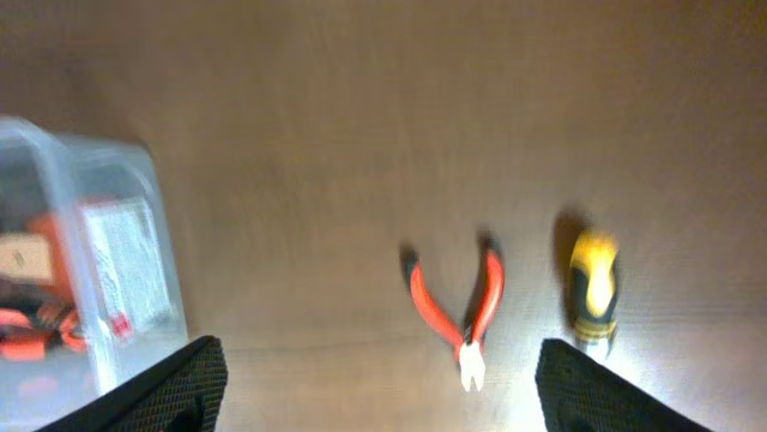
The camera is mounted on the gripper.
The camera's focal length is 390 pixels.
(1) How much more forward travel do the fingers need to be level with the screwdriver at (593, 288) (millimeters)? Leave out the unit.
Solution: 140
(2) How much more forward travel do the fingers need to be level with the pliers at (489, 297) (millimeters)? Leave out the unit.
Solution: 158
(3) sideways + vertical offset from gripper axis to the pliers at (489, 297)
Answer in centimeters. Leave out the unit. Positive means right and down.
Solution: [+7.8, +9.8]
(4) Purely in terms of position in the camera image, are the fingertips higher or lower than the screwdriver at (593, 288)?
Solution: lower
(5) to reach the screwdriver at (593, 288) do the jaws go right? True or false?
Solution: true
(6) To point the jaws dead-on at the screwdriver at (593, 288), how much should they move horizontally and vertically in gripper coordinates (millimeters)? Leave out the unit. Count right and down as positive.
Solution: [+139, +78]
